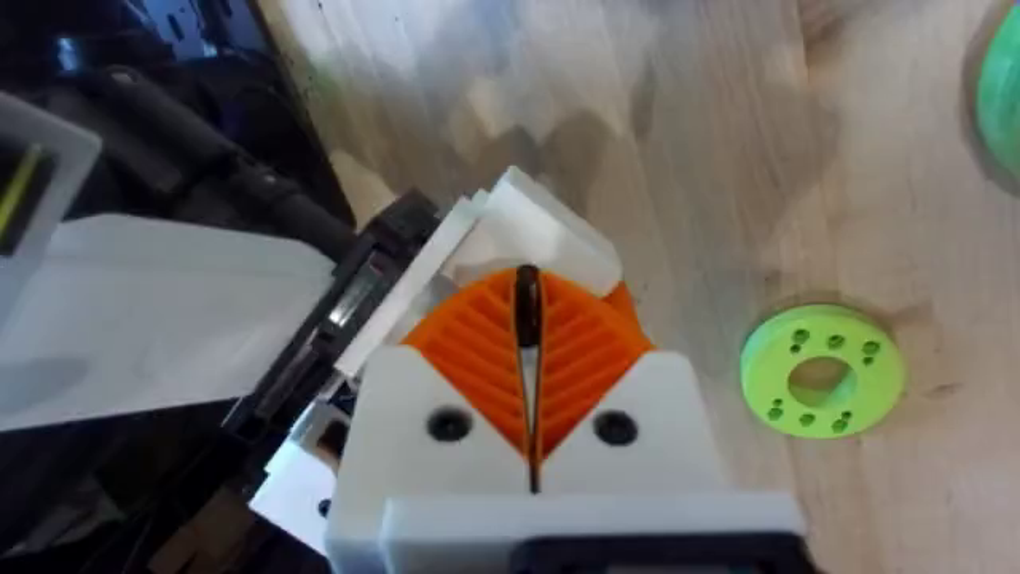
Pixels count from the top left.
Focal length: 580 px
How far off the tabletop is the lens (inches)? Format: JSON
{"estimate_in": 13.6}

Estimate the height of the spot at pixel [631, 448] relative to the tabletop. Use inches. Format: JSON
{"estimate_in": 10.1}

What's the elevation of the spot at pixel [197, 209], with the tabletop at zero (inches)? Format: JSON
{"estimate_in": 7.3}

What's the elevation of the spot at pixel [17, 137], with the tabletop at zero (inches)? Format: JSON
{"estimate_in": 10.6}

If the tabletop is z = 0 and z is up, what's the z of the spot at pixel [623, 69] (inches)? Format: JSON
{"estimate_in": 0.0}

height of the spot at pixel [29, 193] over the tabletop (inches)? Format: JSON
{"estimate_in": 10.7}

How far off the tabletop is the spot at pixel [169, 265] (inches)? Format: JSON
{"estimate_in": 9.3}

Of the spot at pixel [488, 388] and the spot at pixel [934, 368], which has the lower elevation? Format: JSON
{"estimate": "spot at pixel [934, 368]"}

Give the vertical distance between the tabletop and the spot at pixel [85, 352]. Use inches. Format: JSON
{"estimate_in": 9.9}

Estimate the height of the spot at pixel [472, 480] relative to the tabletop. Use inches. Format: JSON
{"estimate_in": 10.8}

